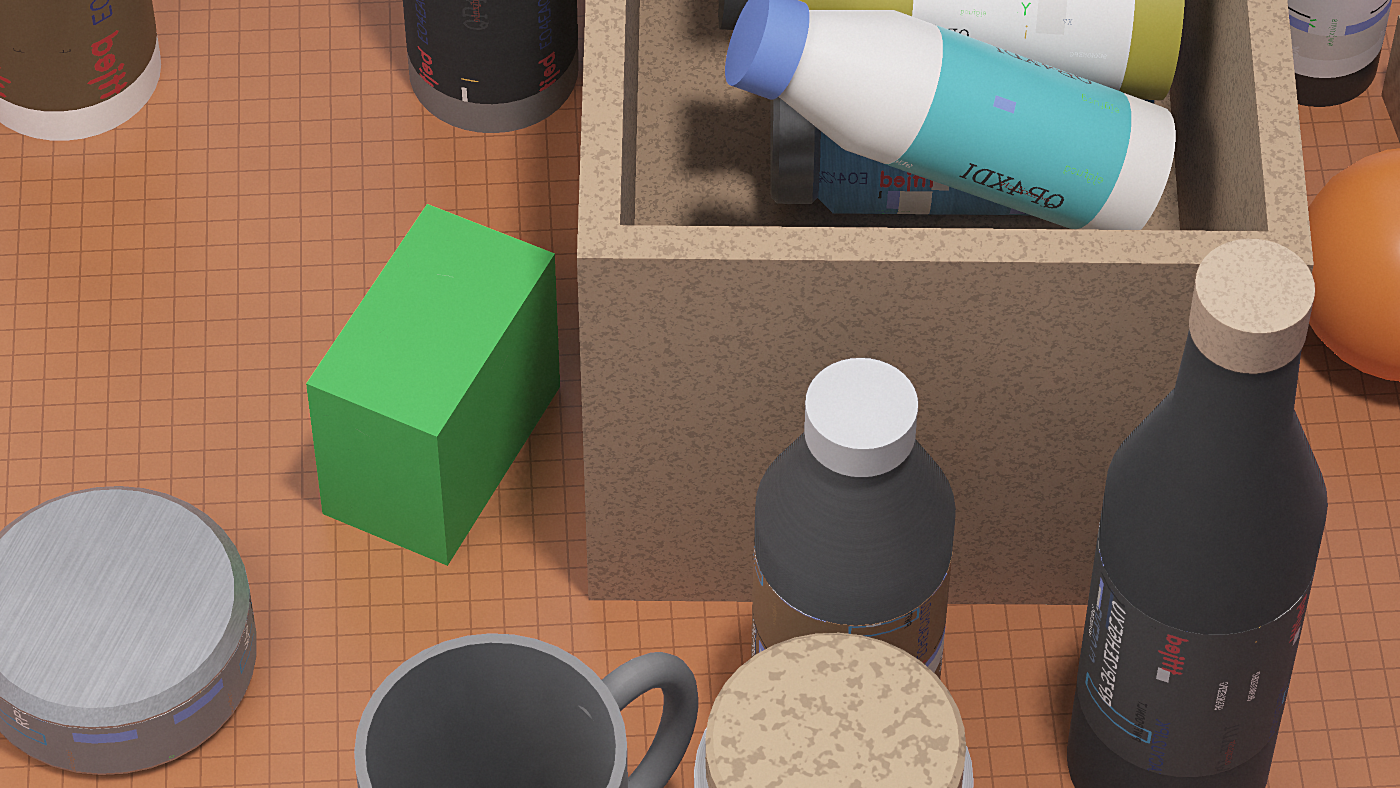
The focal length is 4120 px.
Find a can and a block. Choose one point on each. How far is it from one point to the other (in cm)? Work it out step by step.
Can: at (120, 630), depth ~ 120.8 cm
Block: at (435, 383), depth ~ 122.0 cm
Difference in the image plane ~ 11.7 cm
Depth difference = 122.0 - 120.8 = 1.2 cm
Distance = sqrt(difference in the image plane**2 + depth difference**2) = sqrt(11.7**2 + 1.2**2) = 11.8 cm
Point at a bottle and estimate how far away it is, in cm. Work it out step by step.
Position in the image: (1206, 547)
Edges: (1103, 503), (1321, 537)
Size in the image = sqrt((1321 - 1103)**2 + (537 - 503)**2) = 221 px
True size ~ 5.9 cm
Distance = focal length * true size / size in the image = 4120 * 5.9 / 221 = 110.0 cm
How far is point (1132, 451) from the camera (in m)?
1.101
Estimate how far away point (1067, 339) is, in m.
1.147
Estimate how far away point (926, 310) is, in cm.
113.7
